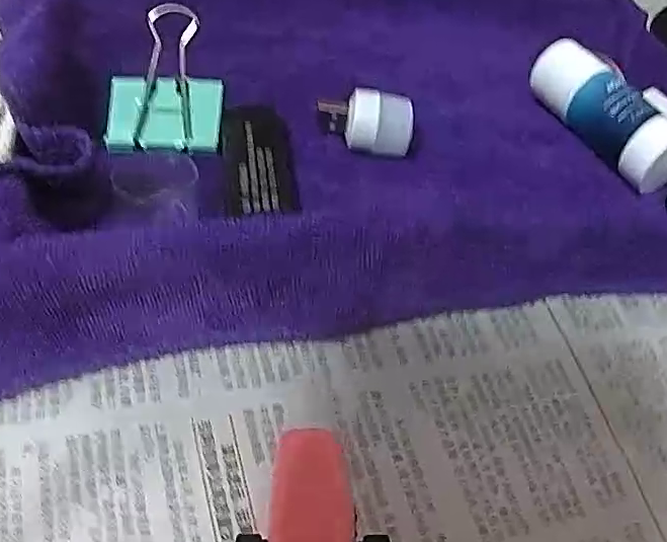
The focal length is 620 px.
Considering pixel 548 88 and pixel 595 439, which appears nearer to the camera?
pixel 595 439

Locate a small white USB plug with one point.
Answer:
[376, 119]

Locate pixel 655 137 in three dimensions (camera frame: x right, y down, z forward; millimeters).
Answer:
(136, -63, 238)

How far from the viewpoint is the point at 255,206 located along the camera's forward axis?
19.1 centimetres

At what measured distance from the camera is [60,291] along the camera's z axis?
0.144 metres

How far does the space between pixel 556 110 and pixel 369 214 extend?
0.531 feet

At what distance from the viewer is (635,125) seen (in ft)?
0.798

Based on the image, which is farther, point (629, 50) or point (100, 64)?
point (629, 50)

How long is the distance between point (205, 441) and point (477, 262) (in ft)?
0.300

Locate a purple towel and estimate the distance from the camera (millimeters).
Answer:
(421, 240), 169 millimeters

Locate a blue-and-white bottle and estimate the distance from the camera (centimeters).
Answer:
(613, 113), 24.9 centimeters

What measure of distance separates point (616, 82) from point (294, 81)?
14.4 cm

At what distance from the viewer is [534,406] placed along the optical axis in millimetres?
178

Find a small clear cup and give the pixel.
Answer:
(148, 189)

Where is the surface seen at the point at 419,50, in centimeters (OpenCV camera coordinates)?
(4.4, -11.5, 30.5)

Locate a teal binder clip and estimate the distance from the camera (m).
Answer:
[165, 108], 0.217 m

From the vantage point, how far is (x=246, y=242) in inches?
6.07

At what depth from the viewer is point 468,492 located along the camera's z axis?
0.155 m

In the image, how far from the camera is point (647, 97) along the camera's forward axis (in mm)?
275

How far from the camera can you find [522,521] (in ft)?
0.495

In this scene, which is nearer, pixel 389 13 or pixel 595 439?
pixel 595 439

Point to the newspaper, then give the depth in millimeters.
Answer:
(77, 504), 135 millimeters

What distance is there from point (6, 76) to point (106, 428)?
0.438 feet
